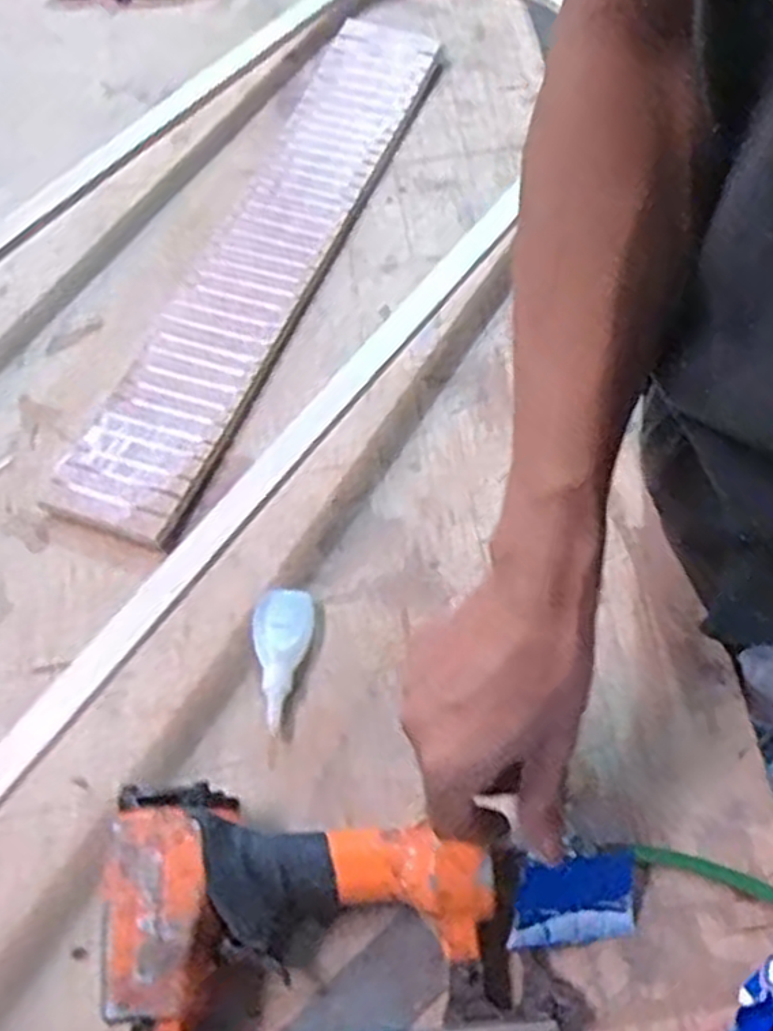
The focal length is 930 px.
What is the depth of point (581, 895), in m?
0.49
